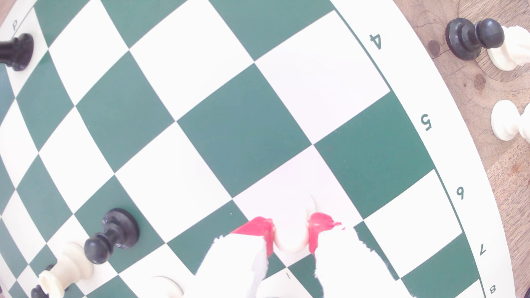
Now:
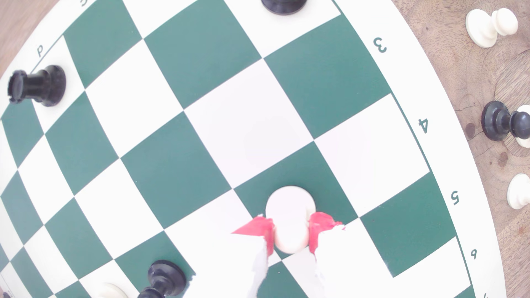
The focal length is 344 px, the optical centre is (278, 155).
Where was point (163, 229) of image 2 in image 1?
[114, 174]
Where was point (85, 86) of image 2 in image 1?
[48, 45]
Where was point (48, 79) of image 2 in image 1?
[17, 45]
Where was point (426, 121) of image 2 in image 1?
[378, 36]
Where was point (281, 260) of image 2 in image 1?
[233, 198]
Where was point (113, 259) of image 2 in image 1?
[73, 214]
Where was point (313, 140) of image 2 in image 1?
[254, 62]
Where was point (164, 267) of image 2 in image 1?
[118, 214]
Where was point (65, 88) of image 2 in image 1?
[32, 52]
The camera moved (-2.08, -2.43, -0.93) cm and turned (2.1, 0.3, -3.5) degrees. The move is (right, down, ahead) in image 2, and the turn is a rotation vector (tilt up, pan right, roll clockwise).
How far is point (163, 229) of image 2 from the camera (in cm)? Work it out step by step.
Same point in image 1: (114, 174)
Lens distortion: too large to triangulate
Depth by eye ≈ 14.0 cm
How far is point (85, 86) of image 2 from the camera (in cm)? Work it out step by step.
Same point in image 1: (48, 45)
Lens distortion: too large to triangulate
Depth by eye ≈ 13.1 cm
